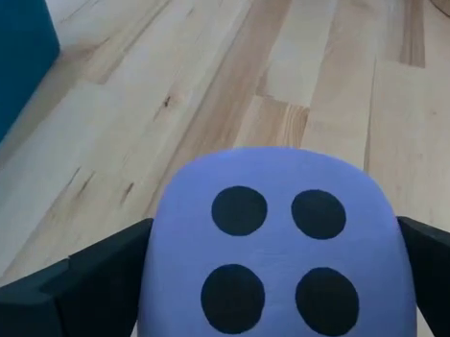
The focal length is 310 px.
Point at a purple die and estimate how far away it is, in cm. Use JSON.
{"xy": [277, 267], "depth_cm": 8.6}
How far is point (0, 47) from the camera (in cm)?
18.7
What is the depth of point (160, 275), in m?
0.083
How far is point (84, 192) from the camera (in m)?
0.186
